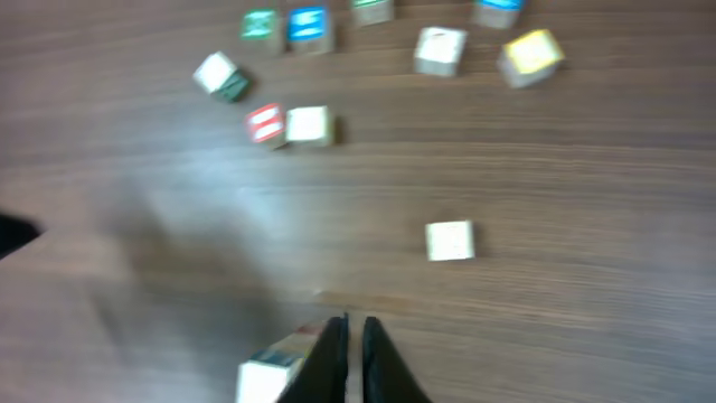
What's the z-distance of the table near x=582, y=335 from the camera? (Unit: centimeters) 29.2 centimeters.
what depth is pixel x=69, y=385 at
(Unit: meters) 0.385 meters.
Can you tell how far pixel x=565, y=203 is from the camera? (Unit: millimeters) 305 millimeters.
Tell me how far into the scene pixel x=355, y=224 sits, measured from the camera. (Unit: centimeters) 34.0 centimeters.
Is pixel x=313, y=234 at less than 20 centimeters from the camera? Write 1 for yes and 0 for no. 0
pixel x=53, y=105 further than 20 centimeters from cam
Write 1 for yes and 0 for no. 1
